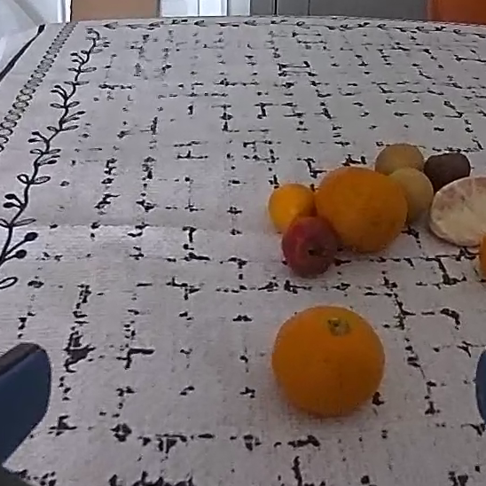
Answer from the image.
If this photo were flipped vertically, which side would the patterned cloth at pixel (x=87, y=215) be on, right or left?
Left.

To move the patterned cloth at pixel (x=87, y=215) to the centre of the picture, should it be slid right or left?
Right.

If the photo is rotated 90 degrees clockwise, which ends up farther left: the small orange fruit at pixel (x=328, y=359) or the red fruit at pixel (x=309, y=243)?
The small orange fruit.

If arms enter from the left and right edges of the photo and the nearer arm always does the grasp, should the right arm take the small orange fruit at pixel (x=328, y=359)?
Yes.

